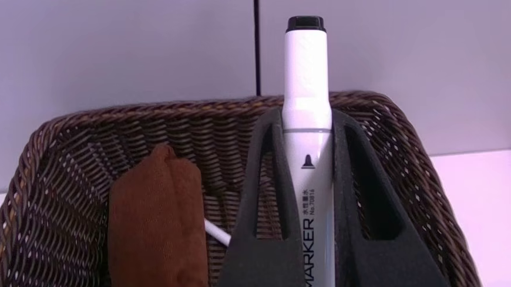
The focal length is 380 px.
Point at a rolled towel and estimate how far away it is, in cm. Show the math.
Pixel: (155, 240)
Edges: (108, 239), (206, 241)
Size in pixels = sqrt((206 - 108)^2 + (241 - 239)^2) = 98 px
Real size: about 7.3 cm
Distance = focal length * real size / size in pixels = 380 * 7.3 / 98 = 28.3 cm
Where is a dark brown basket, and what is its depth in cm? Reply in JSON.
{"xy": [47, 204], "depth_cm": 27.3}
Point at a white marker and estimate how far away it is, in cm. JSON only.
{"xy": [307, 98], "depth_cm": 12.1}
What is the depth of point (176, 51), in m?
0.277
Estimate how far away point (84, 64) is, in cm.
27.6
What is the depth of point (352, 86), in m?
0.326
